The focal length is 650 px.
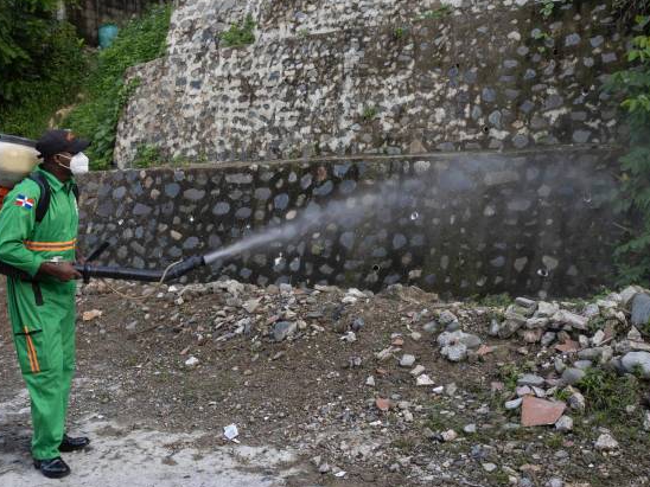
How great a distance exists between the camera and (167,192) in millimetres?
8093

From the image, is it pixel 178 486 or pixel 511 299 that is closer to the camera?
pixel 178 486

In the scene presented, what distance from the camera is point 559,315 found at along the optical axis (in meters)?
4.27

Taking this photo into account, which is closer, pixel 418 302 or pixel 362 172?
pixel 418 302

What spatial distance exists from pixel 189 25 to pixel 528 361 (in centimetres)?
808

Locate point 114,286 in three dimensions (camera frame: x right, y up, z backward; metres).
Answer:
(-2.38, -0.48, -7.22)

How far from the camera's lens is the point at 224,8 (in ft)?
32.2

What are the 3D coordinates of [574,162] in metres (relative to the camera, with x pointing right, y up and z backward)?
(2.31, 0.75, -6.09)

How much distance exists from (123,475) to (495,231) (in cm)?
418

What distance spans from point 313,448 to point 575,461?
1361 mm

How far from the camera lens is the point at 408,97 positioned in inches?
295

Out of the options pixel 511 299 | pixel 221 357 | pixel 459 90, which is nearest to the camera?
pixel 221 357

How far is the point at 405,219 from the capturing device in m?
6.65

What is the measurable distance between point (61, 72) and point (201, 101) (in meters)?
4.64

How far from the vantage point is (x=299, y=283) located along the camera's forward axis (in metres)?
6.93

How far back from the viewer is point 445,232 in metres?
6.45

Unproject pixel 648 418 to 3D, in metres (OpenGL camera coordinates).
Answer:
(1.66, -0.90, -3.42)

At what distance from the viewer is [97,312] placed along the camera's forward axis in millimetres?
6520

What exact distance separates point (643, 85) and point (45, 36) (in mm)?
10545

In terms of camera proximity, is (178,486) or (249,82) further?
(249,82)

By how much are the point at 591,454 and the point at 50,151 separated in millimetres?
3239

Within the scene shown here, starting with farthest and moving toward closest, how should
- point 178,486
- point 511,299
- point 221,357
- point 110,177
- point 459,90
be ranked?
point 110,177 → point 459,90 → point 511,299 → point 221,357 → point 178,486

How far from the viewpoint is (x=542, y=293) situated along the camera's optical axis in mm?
6057
